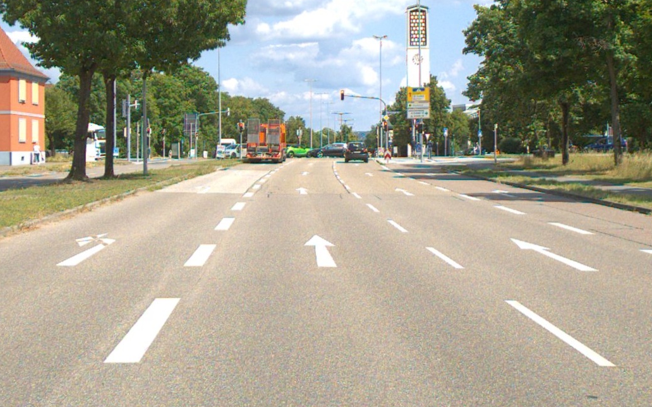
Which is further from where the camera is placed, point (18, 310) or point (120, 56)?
point (120, 56)

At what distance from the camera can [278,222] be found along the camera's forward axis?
20802mm

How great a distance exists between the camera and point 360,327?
28.5 feet

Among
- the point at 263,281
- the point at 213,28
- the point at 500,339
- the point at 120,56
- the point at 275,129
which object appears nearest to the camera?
the point at 500,339

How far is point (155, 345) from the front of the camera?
307 inches

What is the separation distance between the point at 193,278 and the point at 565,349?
5.17 m

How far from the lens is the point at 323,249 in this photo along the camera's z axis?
1541cm

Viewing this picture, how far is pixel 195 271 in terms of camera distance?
12582mm

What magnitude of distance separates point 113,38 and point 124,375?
93.2ft

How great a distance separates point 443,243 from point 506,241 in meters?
1.24

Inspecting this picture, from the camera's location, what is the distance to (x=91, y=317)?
9122 millimetres

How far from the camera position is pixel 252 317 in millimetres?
9079

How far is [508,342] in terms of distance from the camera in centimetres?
811

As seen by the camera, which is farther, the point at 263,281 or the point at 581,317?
the point at 263,281

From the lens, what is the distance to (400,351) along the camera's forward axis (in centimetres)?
771

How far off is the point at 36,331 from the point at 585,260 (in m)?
8.62

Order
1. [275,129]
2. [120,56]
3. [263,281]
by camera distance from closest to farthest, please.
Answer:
1. [263,281]
2. [120,56]
3. [275,129]

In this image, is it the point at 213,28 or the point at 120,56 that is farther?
the point at 213,28

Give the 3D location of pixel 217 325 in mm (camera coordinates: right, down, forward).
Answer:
(-923, 983, 8718)

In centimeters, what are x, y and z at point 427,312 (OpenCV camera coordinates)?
(95, 96, 959)

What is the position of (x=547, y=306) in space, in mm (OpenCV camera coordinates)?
(2188, 963, 10179)

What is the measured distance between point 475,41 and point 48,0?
26066 millimetres

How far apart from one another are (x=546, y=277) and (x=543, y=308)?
265cm
